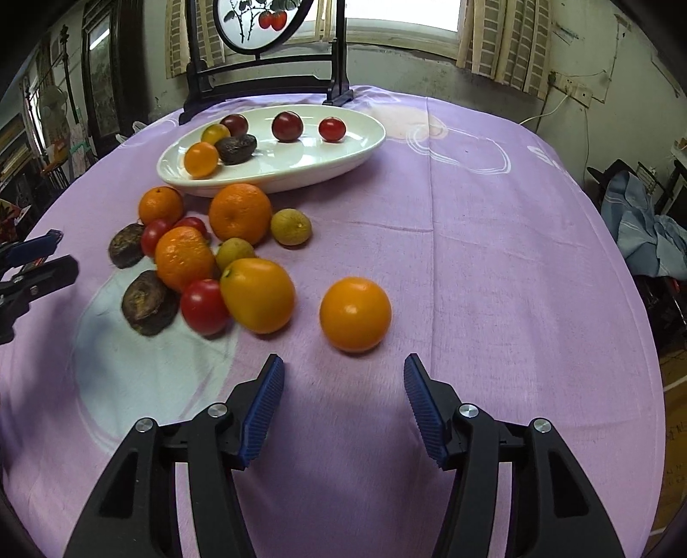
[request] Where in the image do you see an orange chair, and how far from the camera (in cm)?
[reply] Not in this picture.
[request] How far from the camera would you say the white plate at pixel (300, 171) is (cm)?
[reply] 17.3 cm.
